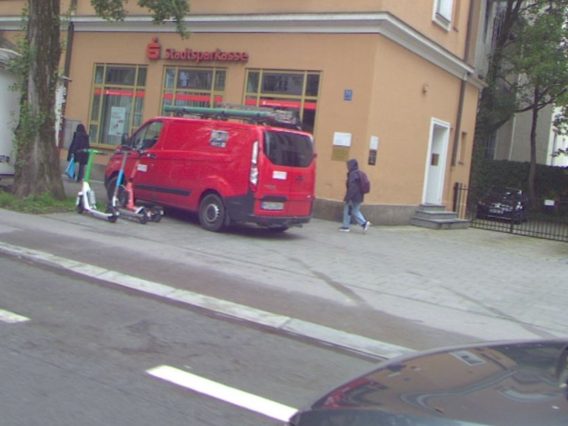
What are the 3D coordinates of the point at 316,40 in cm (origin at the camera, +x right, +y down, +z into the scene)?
(80, -417, 1677)

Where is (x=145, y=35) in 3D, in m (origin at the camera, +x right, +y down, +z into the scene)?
(-4.13, -5.09, 19.57)

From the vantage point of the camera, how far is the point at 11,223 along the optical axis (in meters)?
10.3

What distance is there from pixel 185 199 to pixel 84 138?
7.44 meters

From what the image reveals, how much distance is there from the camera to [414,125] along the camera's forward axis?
61.1 ft

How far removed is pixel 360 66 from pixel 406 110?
8.08 ft

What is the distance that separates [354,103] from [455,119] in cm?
665

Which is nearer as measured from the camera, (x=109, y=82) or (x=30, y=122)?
(x=30, y=122)

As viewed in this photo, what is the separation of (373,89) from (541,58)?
16.3m

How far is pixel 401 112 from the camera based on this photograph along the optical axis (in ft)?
58.3

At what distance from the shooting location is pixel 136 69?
1966cm

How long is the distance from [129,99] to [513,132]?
2699cm

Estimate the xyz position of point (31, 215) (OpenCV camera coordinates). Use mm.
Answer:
(-4321, 47, 11279)

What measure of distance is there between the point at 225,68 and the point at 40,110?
255 inches

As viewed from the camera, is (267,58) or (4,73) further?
(267,58)

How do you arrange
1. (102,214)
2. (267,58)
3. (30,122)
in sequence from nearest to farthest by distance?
1. (102,214)
2. (30,122)
3. (267,58)

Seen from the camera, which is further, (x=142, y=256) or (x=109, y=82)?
(x=109, y=82)

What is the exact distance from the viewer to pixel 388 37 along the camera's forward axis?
16.4 meters

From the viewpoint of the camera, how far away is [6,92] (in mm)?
13391

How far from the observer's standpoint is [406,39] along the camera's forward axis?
681 inches

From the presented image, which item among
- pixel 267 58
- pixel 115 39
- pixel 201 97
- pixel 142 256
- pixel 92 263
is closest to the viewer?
pixel 92 263

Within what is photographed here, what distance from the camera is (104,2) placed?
13.5 m

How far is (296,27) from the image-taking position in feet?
55.7
